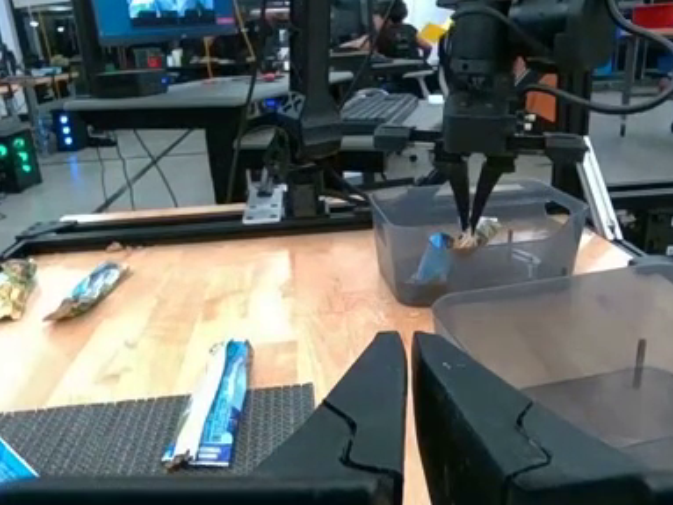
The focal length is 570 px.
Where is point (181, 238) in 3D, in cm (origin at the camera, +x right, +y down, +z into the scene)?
(-20.0, -1.8, 74.3)

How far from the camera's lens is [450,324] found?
377mm

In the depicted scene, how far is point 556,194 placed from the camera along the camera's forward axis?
61.8cm

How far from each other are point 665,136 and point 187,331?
4.08m

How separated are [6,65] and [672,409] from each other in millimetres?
4687

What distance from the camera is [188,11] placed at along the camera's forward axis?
1.37 metres

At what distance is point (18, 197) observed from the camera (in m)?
3.75

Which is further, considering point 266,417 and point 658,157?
point 658,157

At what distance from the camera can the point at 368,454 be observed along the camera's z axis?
62mm

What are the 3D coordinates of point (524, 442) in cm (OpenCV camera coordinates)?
(2.1, 2.2, 6.4)

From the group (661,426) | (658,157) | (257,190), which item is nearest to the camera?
(661,426)

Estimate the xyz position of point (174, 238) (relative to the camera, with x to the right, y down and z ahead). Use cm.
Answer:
(-20.9, -1.8, 74.3)

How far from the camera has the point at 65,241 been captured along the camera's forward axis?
74.0 cm

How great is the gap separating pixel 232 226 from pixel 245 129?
11.78 inches

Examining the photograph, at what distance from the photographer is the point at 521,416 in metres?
0.07

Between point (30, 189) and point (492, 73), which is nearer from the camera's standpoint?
point (492, 73)

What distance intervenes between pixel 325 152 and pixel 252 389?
0.37 m

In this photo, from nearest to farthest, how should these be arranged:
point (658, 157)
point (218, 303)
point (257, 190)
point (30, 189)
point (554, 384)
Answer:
point (554, 384) < point (218, 303) < point (257, 190) < point (658, 157) < point (30, 189)

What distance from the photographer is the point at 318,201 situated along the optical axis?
0.77 m

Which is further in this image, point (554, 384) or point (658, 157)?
point (658, 157)

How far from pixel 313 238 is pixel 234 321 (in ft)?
0.74

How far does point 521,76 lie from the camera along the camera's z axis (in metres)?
0.48

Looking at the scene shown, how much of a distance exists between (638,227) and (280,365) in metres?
0.55
